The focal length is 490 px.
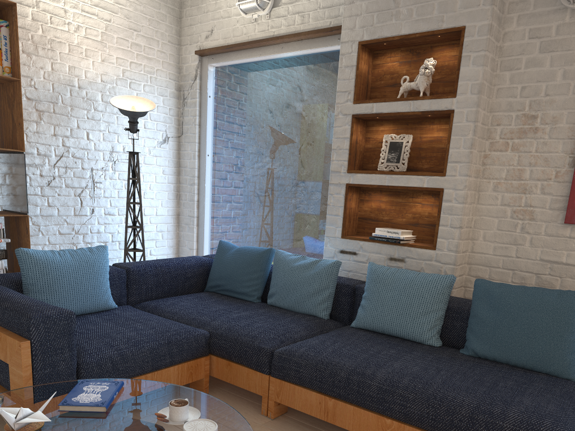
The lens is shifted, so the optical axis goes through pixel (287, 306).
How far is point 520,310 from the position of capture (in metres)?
2.36

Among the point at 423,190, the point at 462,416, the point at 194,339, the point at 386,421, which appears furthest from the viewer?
the point at 423,190

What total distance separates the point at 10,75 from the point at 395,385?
2.98m

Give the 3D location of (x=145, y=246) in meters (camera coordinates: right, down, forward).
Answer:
(-1.30, -0.55, 4.47)

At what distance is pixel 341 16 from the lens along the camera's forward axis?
132 inches

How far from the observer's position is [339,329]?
9.54 feet

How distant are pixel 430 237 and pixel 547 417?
160 cm

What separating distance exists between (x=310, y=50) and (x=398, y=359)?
2.50 metres

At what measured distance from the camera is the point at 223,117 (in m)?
4.28

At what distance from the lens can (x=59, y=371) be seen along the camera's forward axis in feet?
6.85

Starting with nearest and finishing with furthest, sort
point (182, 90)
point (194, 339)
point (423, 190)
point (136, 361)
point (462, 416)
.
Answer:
point (462, 416)
point (136, 361)
point (194, 339)
point (423, 190)
point (182, 90)

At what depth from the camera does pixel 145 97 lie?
4.18 metres

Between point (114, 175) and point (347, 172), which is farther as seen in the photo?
point (114, 175)

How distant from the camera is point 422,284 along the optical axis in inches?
105

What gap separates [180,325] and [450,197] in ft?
5.73

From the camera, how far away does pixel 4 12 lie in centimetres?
301

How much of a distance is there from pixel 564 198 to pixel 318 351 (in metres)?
1.62

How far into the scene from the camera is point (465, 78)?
2.76m

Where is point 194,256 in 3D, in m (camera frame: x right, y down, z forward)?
(-0.71, -0.38, 3.76)

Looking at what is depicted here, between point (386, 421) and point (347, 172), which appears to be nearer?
point (386, 421)

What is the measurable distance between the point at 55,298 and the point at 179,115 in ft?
8.21

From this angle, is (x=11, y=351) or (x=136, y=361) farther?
(x=136, y=361)

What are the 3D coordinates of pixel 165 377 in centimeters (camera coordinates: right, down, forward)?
(-64, 38, 259)
